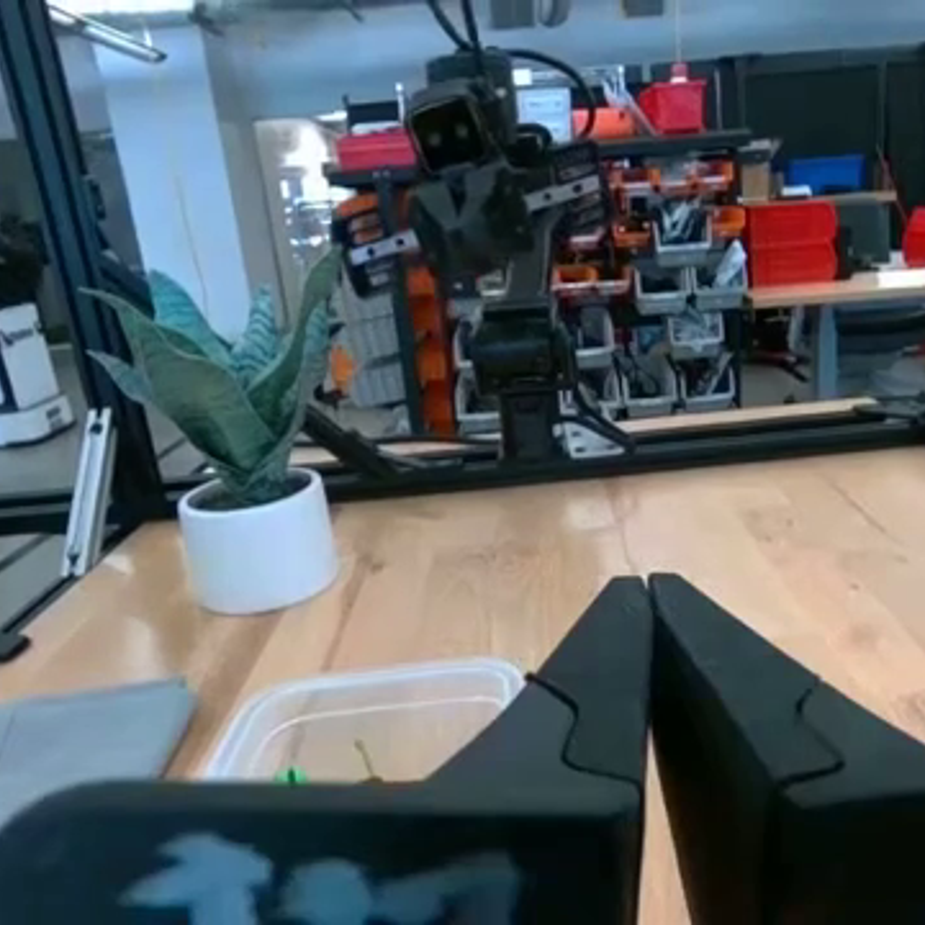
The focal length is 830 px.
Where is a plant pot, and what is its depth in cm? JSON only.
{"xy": [258, 548], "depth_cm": 54.3}
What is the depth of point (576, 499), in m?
0.708
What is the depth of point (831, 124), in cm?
358.2
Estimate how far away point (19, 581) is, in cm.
285.9
